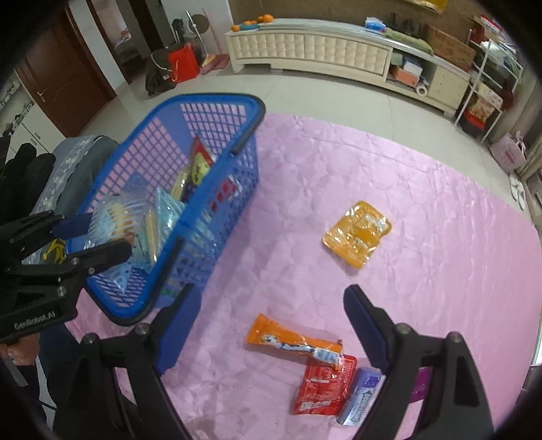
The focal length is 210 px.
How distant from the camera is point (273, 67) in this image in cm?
116.7

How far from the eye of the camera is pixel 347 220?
0.26 m

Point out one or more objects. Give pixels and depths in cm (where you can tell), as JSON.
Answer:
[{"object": "pink cloth-covered table", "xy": [423, 203], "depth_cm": 26.1}, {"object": "orange stick packet", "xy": [288, 338], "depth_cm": 20.1}, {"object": "red packet", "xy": [322, 386], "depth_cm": 18.0}, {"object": "orange pouch", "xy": [356, 234], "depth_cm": 25.3}, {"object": "purple-blue packet", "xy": [359, 399]}]

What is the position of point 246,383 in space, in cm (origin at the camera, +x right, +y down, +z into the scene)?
(-3.1, 18.6, 19.9)

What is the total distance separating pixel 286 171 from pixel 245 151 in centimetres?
10.6

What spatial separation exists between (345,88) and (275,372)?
1466mm

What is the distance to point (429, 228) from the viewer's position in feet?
0.81

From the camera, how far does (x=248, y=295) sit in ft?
0.80

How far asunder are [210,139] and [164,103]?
95mm

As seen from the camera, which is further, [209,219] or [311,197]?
[311,197]

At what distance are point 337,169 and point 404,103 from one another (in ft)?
4.22

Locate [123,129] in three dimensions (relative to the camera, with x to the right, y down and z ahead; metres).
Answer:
(-1.241, -0.838, 1.245)

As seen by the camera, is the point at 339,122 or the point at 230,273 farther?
the point at 339,122

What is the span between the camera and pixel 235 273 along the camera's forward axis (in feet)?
0.84

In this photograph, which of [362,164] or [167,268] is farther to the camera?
[362,164]

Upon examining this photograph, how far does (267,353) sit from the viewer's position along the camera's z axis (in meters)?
0.21

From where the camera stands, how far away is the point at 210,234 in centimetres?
20.7

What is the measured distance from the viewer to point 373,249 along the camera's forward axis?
0.24 m
